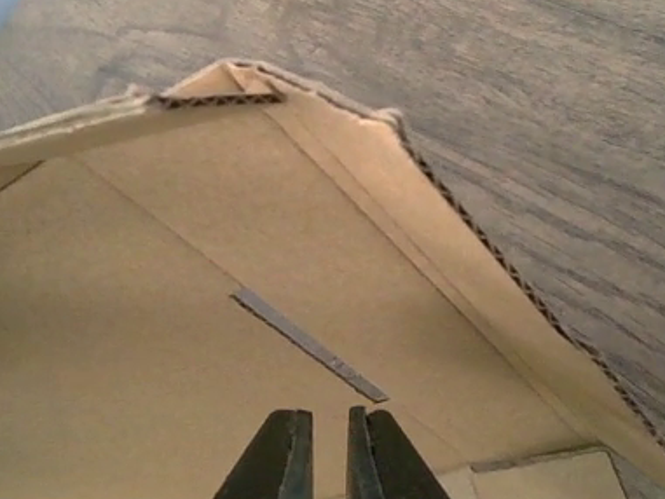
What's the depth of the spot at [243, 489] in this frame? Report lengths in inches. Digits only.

2.8

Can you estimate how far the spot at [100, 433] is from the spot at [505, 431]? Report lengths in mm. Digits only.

97

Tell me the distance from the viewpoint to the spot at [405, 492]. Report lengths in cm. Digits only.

7.0

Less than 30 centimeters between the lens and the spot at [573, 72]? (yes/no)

Yes

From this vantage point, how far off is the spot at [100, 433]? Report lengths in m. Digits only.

0.167

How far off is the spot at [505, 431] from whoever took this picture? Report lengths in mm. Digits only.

163

